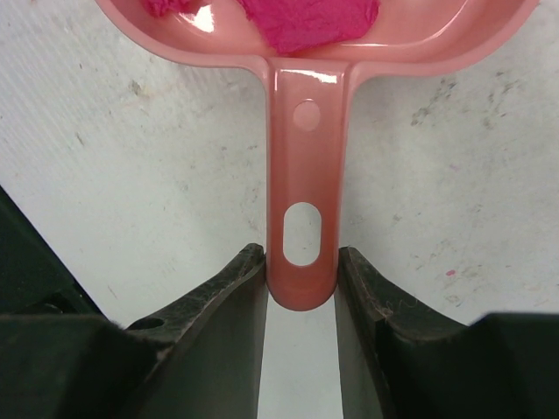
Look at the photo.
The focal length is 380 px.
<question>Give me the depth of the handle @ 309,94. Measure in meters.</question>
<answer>0.115m</answer>
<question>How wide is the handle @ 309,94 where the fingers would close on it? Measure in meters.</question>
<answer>0.024m</answer>
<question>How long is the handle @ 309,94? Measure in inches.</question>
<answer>3.3in</answer>
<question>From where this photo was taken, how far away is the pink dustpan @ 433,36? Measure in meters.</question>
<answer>0.130m</answer>
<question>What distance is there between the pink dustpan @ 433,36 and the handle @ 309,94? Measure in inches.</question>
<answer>2.0in</answer>
